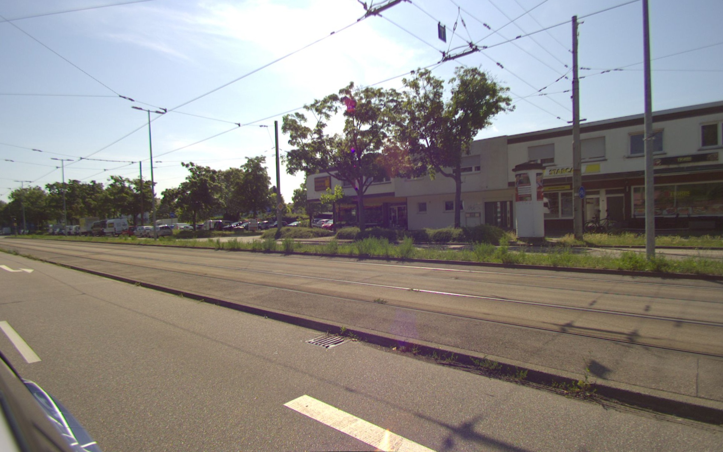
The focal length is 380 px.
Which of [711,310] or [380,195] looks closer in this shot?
[711,310]

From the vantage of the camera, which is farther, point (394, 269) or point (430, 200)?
point (430, 200)

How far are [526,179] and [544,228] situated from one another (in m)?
2.74

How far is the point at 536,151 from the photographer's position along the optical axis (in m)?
26.1

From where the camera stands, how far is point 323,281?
9.51 metres

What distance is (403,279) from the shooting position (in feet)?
30.1

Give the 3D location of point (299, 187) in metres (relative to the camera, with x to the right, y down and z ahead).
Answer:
(-10.24, -6.56, 67.96)

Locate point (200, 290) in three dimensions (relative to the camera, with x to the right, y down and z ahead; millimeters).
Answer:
(-3583, 1473, 8691)

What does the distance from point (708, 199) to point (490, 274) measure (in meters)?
25.9

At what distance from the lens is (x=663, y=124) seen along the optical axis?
21525 mm

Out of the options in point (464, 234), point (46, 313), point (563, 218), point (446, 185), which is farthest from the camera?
point (446, 185)

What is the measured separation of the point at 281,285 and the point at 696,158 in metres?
24.0

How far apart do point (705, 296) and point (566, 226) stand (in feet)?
73.7

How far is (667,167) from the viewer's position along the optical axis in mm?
21466

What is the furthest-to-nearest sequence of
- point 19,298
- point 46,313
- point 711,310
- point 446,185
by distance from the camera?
point 446,185
point 19,298
point 46,313
point 711,310

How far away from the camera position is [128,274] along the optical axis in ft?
39.7

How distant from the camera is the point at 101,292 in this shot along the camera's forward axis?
9.29 meters

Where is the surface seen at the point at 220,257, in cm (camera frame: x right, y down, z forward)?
(-624, 146, 1728)

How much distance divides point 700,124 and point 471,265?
1924 centimetres

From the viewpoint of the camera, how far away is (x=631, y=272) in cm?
853

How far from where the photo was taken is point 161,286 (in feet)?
31.6

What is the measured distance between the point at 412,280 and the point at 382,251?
168 inches

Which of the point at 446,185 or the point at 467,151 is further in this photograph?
the point at 446,185
